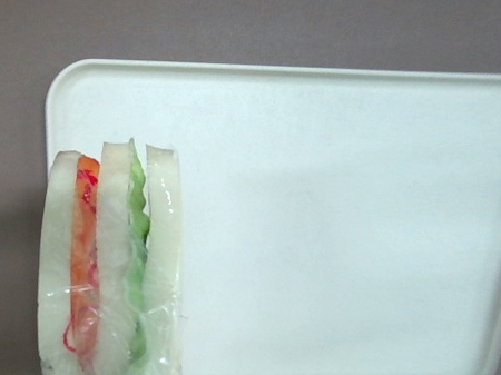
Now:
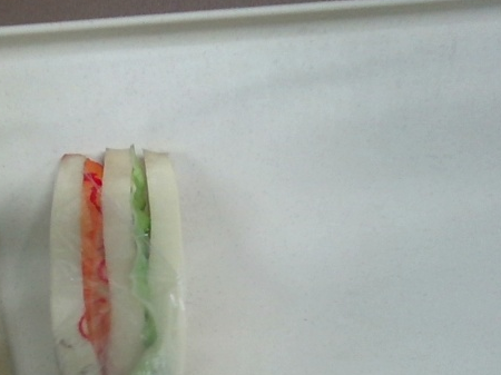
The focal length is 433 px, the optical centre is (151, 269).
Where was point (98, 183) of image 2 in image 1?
moved
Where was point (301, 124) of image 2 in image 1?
[265, 135]
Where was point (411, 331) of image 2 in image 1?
[323, 276]
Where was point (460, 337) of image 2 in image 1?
[354, 285]
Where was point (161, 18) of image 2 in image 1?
[190, 63]
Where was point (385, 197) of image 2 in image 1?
[313, 187]
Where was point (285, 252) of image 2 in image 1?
[248, 213]
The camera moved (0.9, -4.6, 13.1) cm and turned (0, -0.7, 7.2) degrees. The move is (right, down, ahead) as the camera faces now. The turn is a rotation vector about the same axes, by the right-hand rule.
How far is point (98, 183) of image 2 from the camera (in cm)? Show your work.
In image 1: it moved, so can't triangulate
Depth by eye ≈ 14.5 cm
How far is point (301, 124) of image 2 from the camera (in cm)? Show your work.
In image 1: (265, 135)
Lens distortion: small
Without the rotation = (265, 135) rotated by (0, 0.7, -7.2) degrees = (253, 121)
Shift in x = 253 − 301 = -48 px
Pixels from centre = 253 − 151 = 102 px
Depth = (focal length × move right − pixels from centre × move ahead) / shift = (433 × 0.9 − 102 × 13.1) / (-48) = (389.7 − 1336.2) / (-48) = -946.5 / (-48) = 19.7 cm
